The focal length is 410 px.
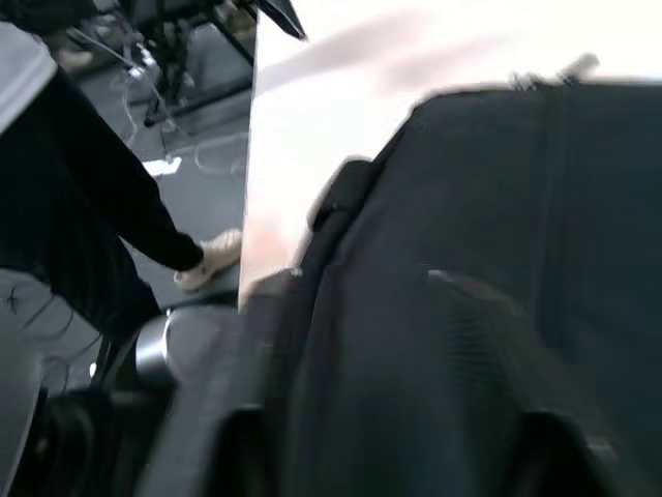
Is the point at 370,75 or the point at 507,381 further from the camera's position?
the point at 370,75

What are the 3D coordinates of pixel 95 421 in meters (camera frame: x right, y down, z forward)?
(-0.169, 0.126, 0.289)

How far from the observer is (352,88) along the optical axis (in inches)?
12.78

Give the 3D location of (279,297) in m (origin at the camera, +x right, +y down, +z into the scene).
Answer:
(-0.010, 0.010, 0.077)

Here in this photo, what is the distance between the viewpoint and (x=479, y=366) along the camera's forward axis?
0.07m

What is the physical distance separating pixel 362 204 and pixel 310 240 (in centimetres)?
3.5

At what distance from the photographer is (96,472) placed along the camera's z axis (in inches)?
10.71

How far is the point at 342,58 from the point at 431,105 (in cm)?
14.5

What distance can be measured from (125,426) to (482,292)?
328 millimetres

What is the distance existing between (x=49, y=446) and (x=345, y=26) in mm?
413

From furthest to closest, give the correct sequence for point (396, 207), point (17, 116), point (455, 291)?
point (17, 116)
point (396, 207)
point (455, 291)

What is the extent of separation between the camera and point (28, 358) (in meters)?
0.26

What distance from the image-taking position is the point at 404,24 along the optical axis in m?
0.36

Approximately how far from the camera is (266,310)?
7.4cm

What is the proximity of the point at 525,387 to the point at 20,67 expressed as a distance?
0.80 meters

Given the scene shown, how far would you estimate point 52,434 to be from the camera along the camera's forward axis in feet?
0.84

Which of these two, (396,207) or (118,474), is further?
(118,474)

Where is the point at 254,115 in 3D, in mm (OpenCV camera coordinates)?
(-64, -110, 340)

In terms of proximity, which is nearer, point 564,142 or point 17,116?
point 564,142

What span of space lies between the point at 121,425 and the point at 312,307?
0.788ft

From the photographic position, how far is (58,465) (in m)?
0.25

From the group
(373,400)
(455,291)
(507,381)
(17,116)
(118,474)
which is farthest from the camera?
(17,116)

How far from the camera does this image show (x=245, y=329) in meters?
0.07
